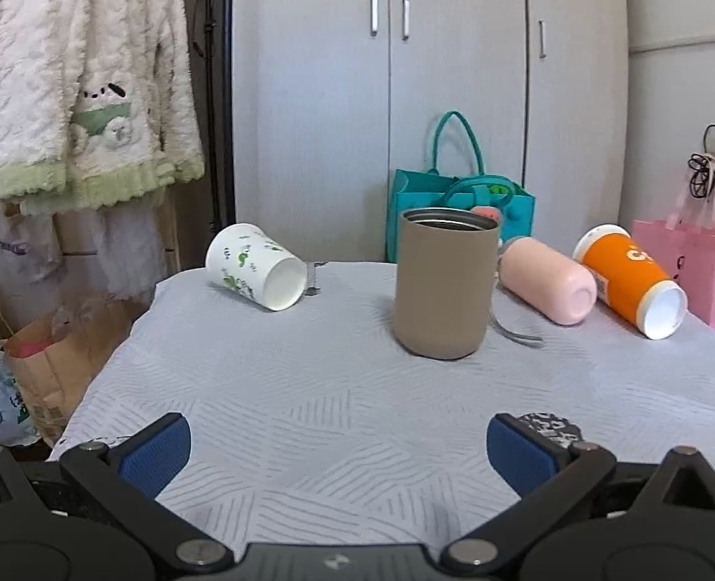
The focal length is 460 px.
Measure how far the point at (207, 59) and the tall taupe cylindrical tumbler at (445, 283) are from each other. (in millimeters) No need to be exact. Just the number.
1085
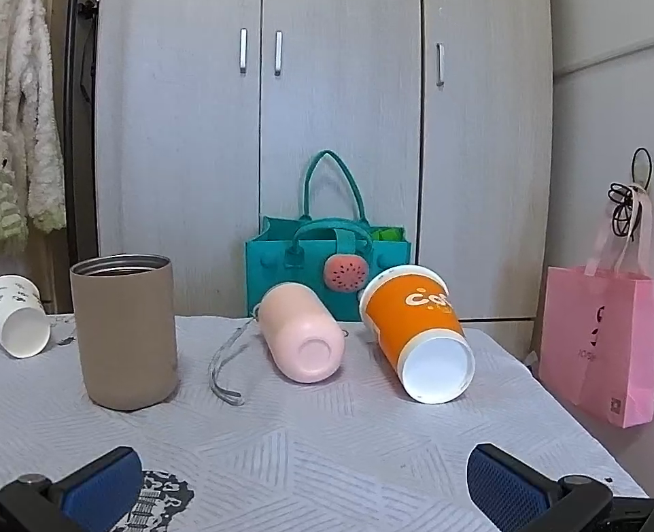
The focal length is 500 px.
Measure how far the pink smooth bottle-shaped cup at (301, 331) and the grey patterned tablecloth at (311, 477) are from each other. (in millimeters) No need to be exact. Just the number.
137
